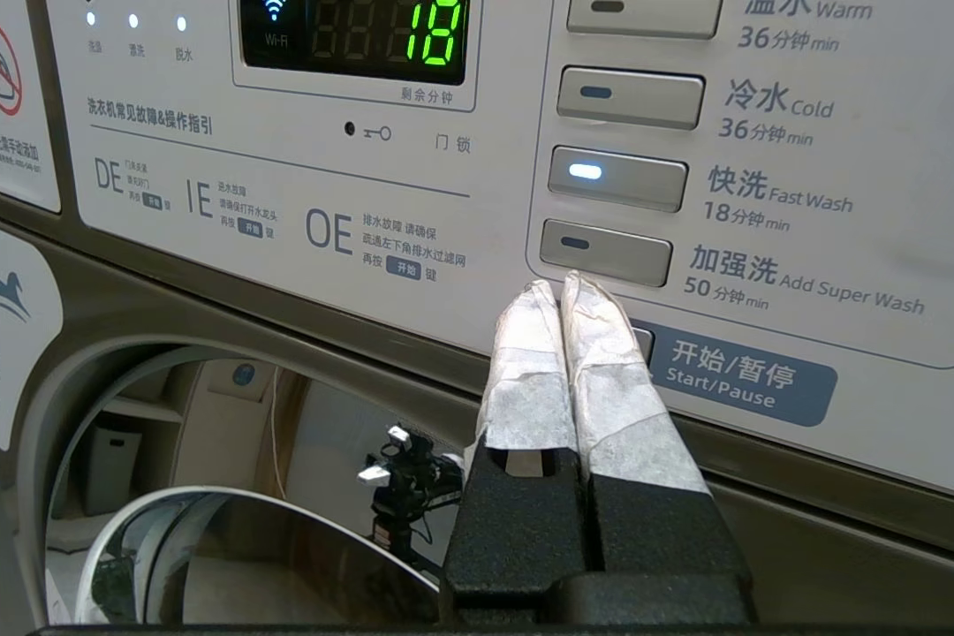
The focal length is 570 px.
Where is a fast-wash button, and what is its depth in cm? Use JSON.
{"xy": [629, 257], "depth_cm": 14.2}
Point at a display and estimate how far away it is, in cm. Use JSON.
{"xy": [370, 38], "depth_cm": 15.6}
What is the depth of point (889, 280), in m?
0.120
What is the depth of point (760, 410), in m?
0.139
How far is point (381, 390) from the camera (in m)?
0.191
